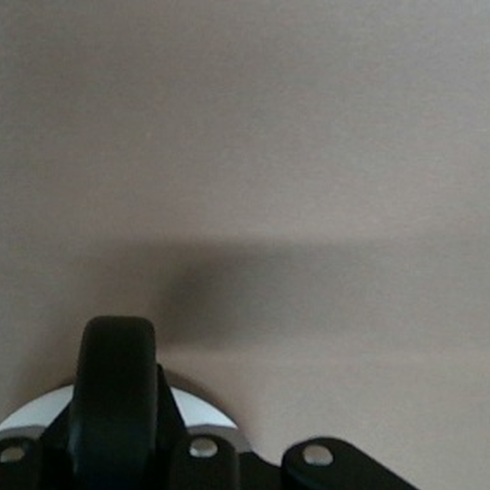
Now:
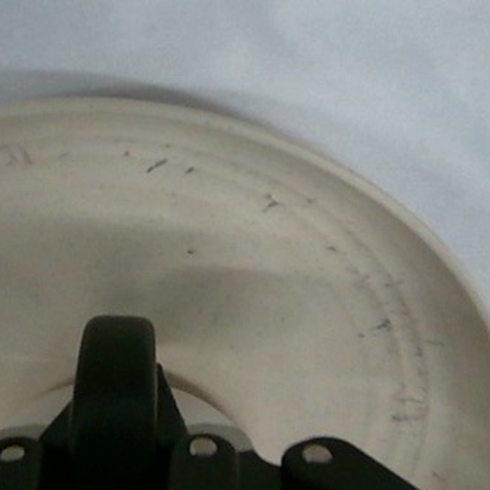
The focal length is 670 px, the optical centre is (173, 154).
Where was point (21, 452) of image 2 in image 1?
on the gripper
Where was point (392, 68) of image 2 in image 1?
out of view
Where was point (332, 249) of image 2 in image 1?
out of view
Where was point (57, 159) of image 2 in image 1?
out of view
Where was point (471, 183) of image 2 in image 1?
out of view
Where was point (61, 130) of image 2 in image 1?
out of view
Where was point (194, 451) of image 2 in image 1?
on the gripper
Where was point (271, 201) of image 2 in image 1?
out of view
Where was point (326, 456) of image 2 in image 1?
on the gripper
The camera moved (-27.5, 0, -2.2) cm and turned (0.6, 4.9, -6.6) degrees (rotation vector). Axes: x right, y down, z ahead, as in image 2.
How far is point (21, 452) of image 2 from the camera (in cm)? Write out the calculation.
In image 1: it moves with the camera, so can't triangulate
Depth by eye ≈ 11.8 cm
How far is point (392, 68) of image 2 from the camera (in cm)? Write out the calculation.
In image 1: out of view, so can't triangulate
Depth by eye ≈ 16.4 cm
